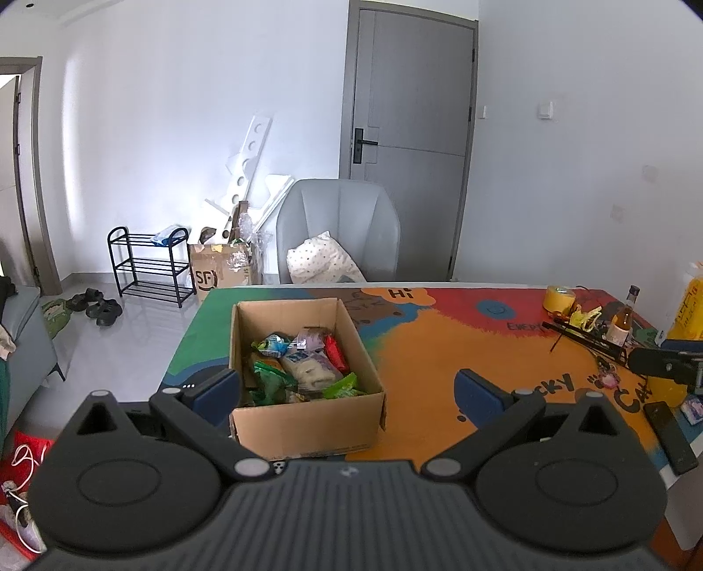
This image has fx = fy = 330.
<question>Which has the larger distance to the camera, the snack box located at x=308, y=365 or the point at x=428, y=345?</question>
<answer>The point at x=428, y=345.</answer>
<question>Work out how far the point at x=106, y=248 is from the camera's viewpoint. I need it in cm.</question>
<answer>Approximately 206.0 cm.</answer>
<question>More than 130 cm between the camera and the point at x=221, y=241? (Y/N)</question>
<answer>Y.</answer>
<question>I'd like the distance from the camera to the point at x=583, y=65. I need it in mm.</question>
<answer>Approximately 785 mm.</answer>
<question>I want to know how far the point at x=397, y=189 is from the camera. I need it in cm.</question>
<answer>Approximately 207.1 cm.</answer>
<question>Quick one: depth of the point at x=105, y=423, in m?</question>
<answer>Approximately 0.070 m.</answer>
